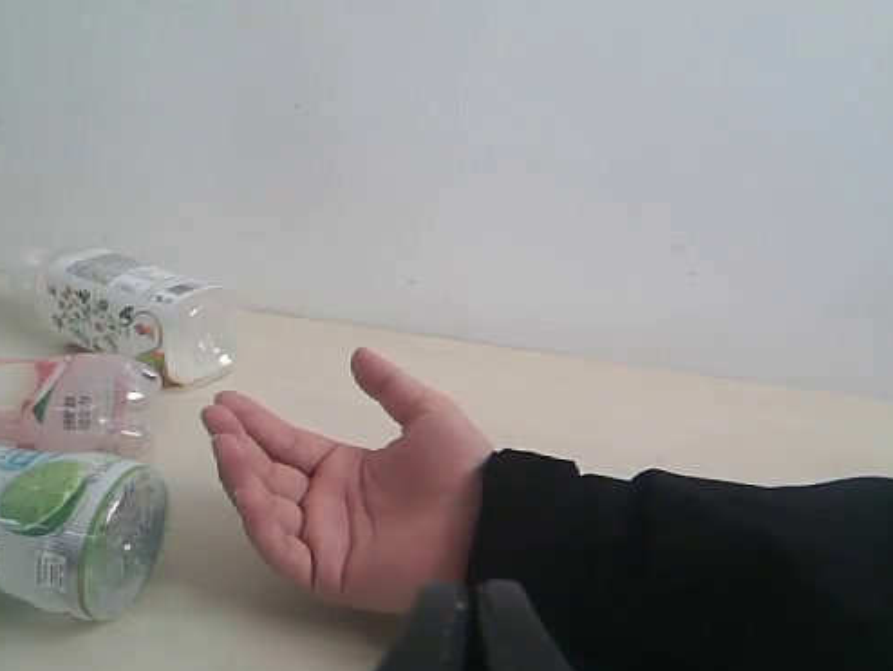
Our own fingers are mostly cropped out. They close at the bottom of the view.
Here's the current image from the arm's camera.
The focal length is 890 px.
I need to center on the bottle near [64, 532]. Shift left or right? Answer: left
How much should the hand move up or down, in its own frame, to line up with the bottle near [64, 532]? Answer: down: 9 centimetres
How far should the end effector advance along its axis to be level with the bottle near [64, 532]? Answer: 19 centimetres
